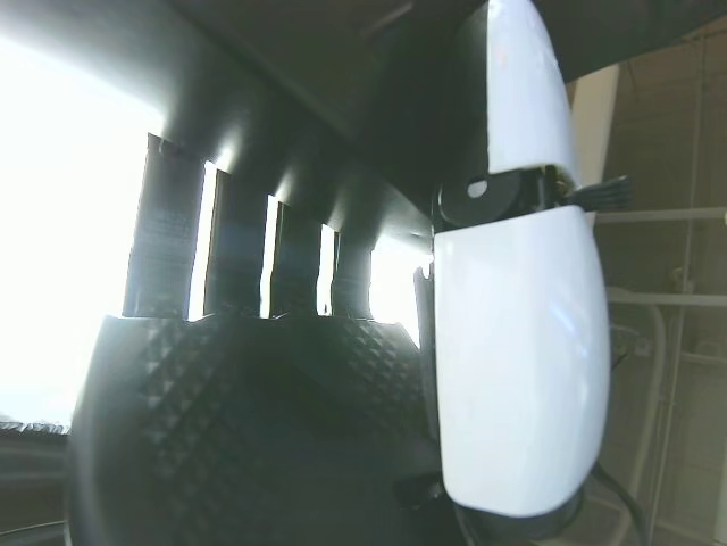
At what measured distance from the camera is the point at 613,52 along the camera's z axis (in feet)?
2.842

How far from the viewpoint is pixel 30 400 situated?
28.0 centimetres
